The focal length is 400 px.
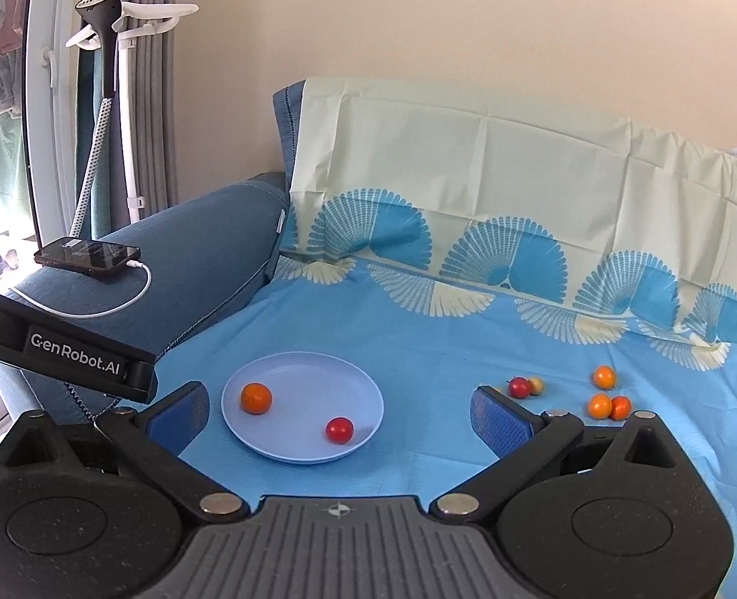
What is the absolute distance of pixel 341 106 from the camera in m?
0.750

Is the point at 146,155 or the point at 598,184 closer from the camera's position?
the point at 598,184

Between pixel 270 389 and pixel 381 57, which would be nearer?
pixel 270 389

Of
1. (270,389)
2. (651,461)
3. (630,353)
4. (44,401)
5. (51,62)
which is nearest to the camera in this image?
(651,461)

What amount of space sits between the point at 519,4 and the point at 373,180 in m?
0.538

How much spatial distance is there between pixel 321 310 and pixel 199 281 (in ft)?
0.702

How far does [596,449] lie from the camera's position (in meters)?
0.079

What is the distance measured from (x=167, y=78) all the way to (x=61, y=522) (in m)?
1.208

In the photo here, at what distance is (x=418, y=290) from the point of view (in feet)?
2.475

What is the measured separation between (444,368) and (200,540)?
0.549 m

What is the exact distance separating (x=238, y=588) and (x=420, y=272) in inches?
30.50

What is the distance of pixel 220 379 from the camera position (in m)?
0.490

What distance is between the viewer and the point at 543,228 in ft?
2.406

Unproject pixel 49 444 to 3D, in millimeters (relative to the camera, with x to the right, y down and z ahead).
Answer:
(-68, 32, 62)

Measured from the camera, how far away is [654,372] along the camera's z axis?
1.874 ft

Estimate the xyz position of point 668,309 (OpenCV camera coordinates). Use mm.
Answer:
(638, 23, 679)

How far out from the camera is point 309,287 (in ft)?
2.419

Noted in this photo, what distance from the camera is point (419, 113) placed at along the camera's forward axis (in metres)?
0.723

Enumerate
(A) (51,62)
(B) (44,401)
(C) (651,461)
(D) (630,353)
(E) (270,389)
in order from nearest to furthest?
(C) (651,461) → (B) (44,401) → (E) (270,389) → (D) (630,353) → (A) (51,62)

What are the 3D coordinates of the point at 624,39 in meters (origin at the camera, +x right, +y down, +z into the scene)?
(0.591, -0.575, 0.624)

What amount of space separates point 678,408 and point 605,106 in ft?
2.094

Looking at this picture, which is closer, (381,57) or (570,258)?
(570,258)

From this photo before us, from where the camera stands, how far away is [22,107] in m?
0.691
